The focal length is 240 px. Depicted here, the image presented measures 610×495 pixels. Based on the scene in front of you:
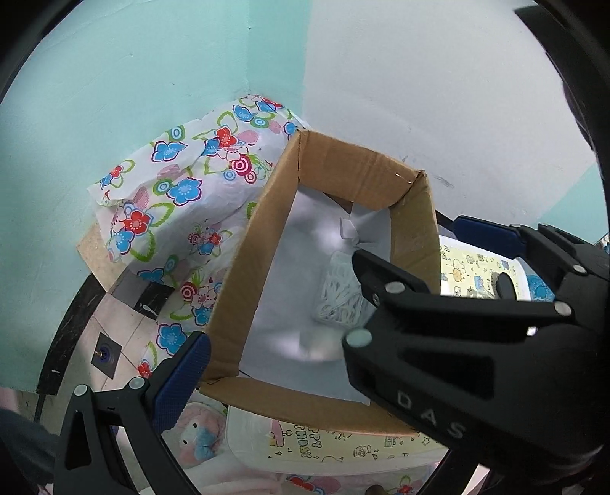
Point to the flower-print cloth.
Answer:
[183, 190]

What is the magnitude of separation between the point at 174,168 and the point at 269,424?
50.6cm

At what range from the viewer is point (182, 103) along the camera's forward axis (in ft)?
1.354

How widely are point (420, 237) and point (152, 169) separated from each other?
52.2cm

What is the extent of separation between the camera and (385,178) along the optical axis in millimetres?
235

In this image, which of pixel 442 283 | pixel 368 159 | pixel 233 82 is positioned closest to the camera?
pixel 368 159

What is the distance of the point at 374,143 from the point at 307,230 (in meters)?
0.437

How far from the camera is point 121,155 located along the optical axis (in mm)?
374

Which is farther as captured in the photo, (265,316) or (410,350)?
(265,316)

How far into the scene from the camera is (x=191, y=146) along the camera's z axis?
44.9cm

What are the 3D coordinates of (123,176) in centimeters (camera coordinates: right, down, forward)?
(-41.0, -19.0, 38.3)

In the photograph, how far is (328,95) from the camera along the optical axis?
1.685 ft

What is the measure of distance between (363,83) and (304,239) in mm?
457

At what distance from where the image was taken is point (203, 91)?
433 mm

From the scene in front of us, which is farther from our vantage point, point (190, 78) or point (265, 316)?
point (190, 78)

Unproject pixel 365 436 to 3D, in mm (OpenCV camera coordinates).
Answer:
(80, 236, 242)

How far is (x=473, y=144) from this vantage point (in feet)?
1.302

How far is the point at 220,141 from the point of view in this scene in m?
0.466
